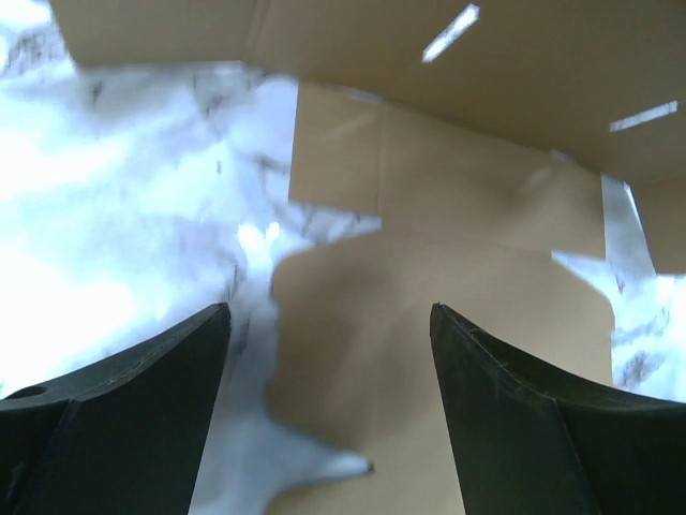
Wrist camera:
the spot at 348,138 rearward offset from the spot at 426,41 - 0.034 metres
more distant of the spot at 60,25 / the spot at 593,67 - the spot at 593,67
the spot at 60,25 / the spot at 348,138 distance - 0.108 metres
